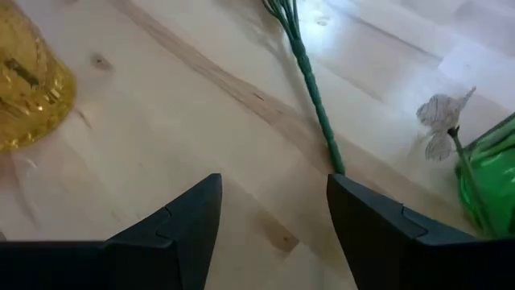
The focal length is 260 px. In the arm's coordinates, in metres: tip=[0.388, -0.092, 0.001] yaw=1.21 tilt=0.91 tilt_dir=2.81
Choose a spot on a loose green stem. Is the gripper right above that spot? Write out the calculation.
Loose green stem: at (310, 76)
Going straight down, the gripper lands at: (280, 200)
Offset right in the image ~ 0.021 m
Offset up in the image ~ 0.073 m
Image right, in the arm's axes = (cos(yaw), sin(yaw)) = (cos(1.21), sin(1.21)) = (0.353, 0.936)
Image up, in the arm's axes = (-sin(yaw), cos(yaw)) = (-0.936, 0.353)
Move = offset right * image right + offset up * image up = 0.021 * (0.353, 0.936) + 0.073 * (-0.936, 0.353) = (-0.061, 0.045) m
New position = tip + move = (0.388, -0.092) + (-0.061, 0.045) = (0.327, -0.047) m
Distance to move = sqrt((-0.061)**2 + 0.045**2) = 0.076 m
Lined up (within 0.02 m)? 0.076 >= 0.02, so no
